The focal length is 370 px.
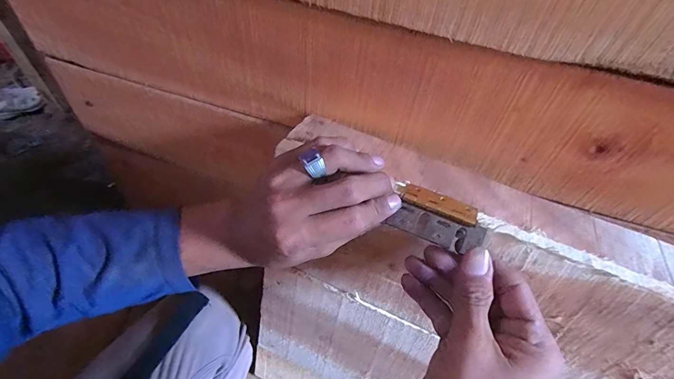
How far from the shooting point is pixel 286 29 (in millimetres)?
265

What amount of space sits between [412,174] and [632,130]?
0.495 ft

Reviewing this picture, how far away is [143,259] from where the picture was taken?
27.9 cm

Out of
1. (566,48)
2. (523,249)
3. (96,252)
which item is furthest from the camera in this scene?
(96,252)

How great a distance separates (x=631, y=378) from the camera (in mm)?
265

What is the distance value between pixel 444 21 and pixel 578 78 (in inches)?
3.76

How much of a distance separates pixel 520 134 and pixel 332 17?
0.538ft

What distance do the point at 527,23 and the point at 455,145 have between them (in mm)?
109

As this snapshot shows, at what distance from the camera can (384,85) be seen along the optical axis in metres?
0.282

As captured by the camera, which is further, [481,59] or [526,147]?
[526,147]

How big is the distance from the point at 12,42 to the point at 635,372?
178.1 centimetres

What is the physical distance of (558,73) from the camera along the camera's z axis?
0.238 metres

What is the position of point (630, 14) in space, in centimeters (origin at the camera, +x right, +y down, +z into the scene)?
(15.8, -9.5, 19.8)

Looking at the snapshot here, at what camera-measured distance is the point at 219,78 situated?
0.327m

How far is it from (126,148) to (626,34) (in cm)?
49.3

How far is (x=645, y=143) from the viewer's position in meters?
0.255

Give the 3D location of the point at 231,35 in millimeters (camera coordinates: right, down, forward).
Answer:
(-83, -122, 289)

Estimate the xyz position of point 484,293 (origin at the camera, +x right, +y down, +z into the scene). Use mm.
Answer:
(89, 62, 220)

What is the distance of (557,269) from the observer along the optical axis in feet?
0.790

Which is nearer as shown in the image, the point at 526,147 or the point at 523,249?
the point at 523,249

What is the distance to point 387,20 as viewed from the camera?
236mm

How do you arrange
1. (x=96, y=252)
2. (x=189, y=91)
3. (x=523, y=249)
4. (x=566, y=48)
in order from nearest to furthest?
1. (x=566, y=48)
2. (x=523, y=249)
3. (x=96, y=252)
4. (x=189, y=91)

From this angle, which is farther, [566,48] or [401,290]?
[401,290]
